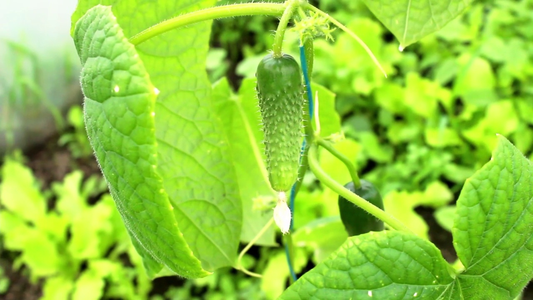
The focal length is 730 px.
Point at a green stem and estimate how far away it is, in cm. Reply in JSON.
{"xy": [209, 16], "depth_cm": 38.7}
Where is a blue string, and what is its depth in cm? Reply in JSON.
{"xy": [302, 146], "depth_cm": 46.1}
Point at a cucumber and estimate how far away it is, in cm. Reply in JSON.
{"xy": [281, 117], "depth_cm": 39.4}
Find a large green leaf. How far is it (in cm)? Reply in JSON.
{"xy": [128, 138], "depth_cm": 34.0}
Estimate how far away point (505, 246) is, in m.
0.401
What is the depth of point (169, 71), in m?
0.484
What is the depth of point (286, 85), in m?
0.389
